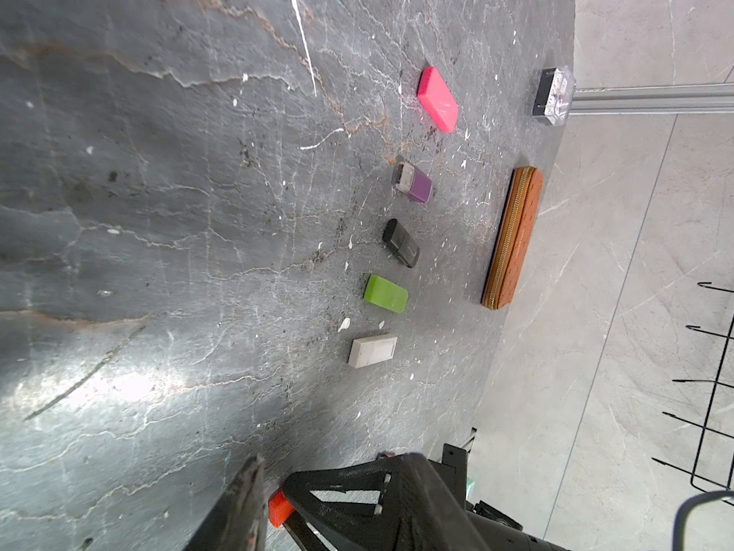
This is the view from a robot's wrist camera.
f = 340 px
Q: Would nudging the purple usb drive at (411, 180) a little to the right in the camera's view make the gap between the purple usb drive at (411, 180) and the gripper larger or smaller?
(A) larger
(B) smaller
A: A
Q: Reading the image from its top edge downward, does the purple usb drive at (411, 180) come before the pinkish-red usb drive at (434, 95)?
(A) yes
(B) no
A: B
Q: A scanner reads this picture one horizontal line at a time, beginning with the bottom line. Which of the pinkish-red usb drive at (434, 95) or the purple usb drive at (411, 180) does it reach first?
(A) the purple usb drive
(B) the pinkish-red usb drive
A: A
